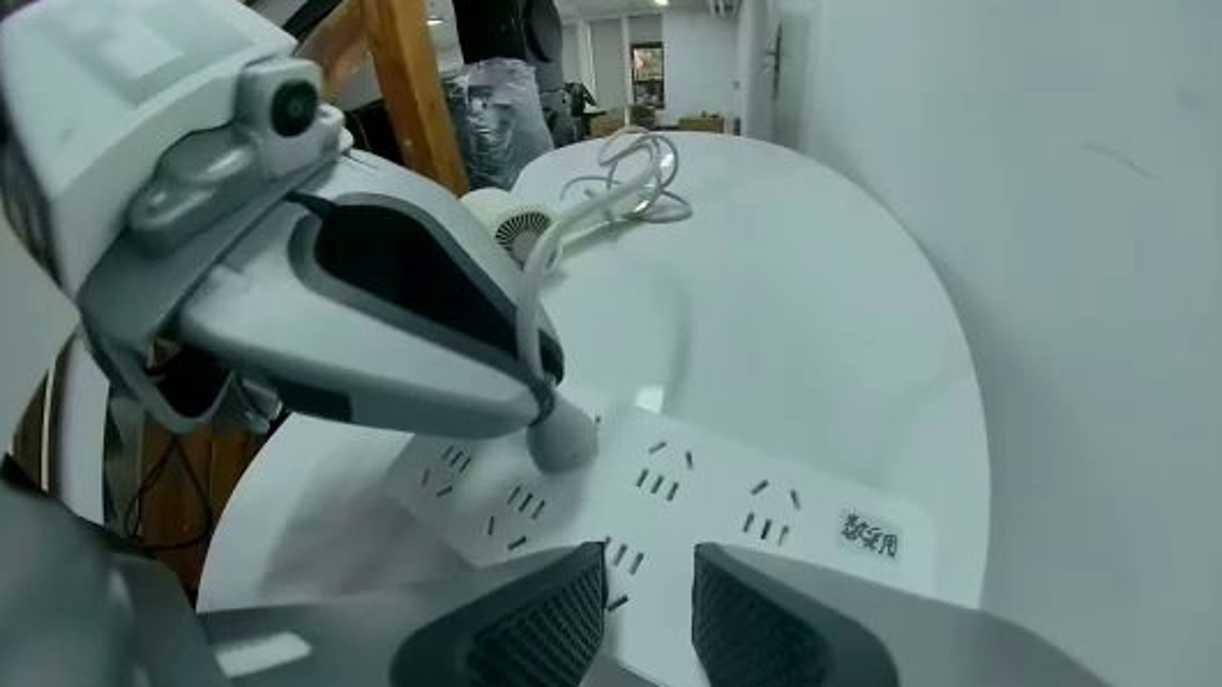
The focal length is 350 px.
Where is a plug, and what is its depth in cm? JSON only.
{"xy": [563, 434], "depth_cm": 12.9}
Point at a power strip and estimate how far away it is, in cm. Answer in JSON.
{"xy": [771, 512], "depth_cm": 12.0}
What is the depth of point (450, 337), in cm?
8.6
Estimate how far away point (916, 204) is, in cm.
31.7
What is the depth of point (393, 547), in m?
0.140
